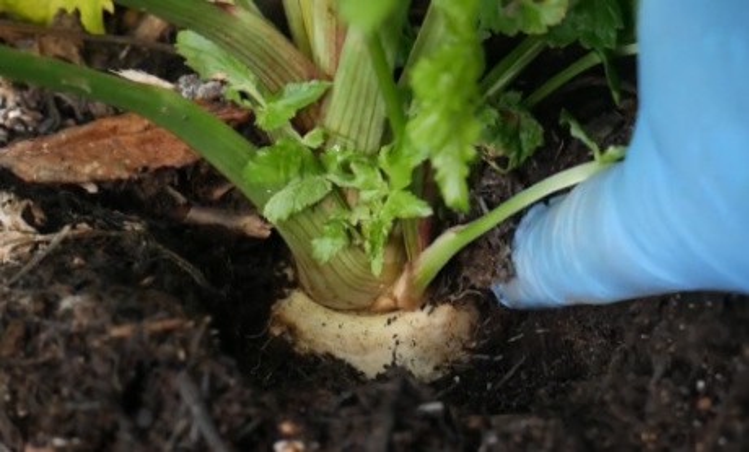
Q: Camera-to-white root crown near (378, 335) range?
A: 36.4 cm
